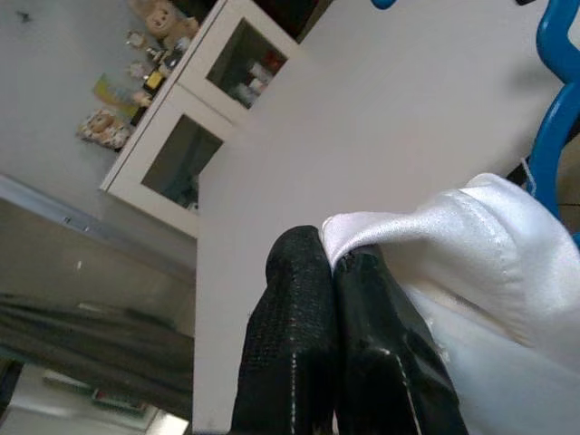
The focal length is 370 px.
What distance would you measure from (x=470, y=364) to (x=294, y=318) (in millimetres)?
51

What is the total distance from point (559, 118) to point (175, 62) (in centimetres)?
116.7

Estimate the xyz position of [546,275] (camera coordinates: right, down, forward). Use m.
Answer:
(0.058, 0.013, 0.082)

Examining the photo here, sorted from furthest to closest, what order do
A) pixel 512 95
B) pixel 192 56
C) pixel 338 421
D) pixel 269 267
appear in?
pixel 192 56, pixel 512 95, pixel 269 267, pixel 338 421

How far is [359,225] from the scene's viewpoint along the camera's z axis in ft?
0.278

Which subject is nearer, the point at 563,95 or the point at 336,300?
the point at 336,300

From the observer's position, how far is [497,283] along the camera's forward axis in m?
0.082

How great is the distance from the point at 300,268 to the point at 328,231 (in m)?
0.017

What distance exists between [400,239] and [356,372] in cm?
3.5

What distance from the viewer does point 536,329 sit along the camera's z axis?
8.2 cm

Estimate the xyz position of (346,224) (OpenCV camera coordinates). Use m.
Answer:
(0.013, 0.002, 0.087)

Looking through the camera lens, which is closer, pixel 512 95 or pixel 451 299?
pixel 451 299

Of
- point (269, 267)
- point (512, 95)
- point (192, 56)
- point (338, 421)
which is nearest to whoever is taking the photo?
point (338, 421)

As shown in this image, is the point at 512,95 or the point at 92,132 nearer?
the point at 512,95

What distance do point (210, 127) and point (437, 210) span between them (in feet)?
3.561

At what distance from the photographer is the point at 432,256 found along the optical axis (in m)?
0.086

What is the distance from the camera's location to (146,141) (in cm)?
102.1

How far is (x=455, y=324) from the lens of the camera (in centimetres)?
8.9

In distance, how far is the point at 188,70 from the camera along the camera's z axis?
105.8 cm

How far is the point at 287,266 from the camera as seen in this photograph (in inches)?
2.93

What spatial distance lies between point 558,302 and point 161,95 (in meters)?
1.108

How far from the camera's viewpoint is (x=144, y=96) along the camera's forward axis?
1.257 metres

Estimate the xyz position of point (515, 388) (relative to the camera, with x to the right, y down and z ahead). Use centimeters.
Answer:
(5.1, 3.9, 8.3)
